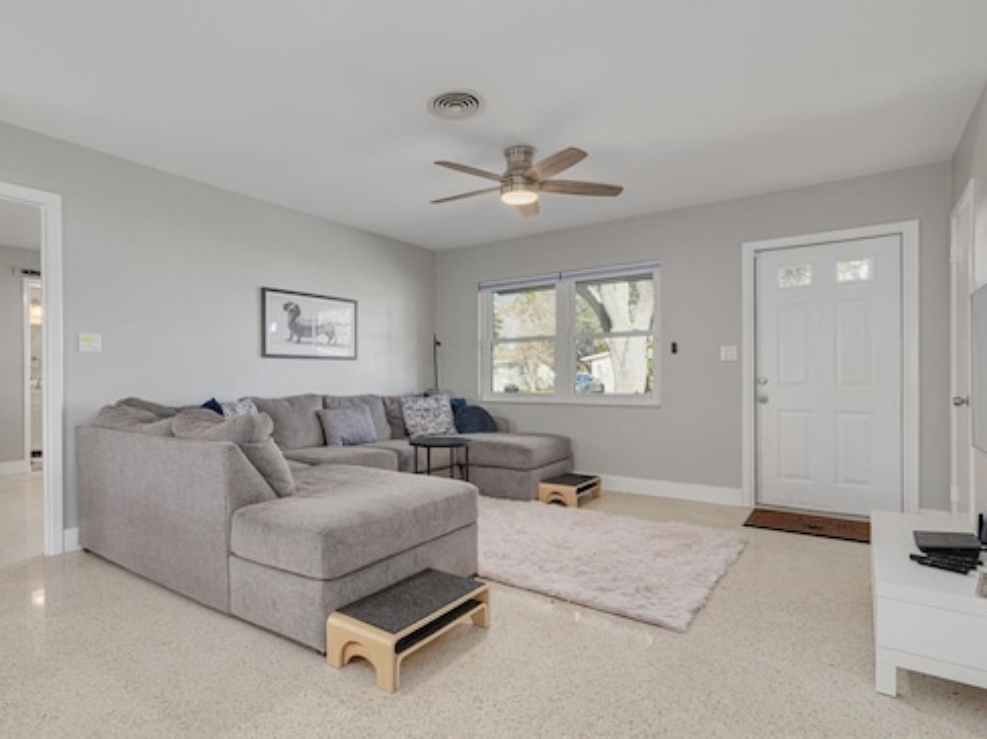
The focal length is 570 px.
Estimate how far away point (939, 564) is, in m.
1.923
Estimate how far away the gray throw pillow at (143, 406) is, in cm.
349.0
